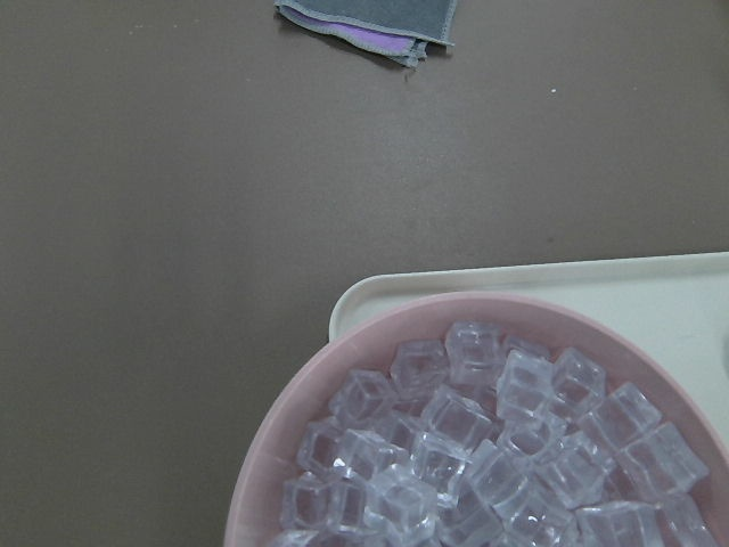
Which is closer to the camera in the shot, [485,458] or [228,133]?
[485,458]

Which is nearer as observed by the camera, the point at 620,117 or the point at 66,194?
the point at 66,194

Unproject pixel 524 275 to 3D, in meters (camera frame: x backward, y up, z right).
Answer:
(-0.329, -0.002, 0.099)

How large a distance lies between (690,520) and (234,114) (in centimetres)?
35.0

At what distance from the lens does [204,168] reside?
35.9 cm

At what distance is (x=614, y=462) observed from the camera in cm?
22.5

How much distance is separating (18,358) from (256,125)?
21.0cm

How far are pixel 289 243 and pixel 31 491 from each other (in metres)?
0.200

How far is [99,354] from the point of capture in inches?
12.32

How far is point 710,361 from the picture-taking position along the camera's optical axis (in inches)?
12.46

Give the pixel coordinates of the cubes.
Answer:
(478, 457)

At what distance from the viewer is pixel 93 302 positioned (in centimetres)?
32.4

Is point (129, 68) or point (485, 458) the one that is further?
point (129, 68)

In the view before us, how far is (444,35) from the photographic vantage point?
0.401 meters

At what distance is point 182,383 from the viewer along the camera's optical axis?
0.308 m

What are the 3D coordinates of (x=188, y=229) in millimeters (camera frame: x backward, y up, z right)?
(-343, 27, -115)

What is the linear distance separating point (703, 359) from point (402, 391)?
19.9 centimetres

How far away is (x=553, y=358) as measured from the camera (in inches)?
9.52
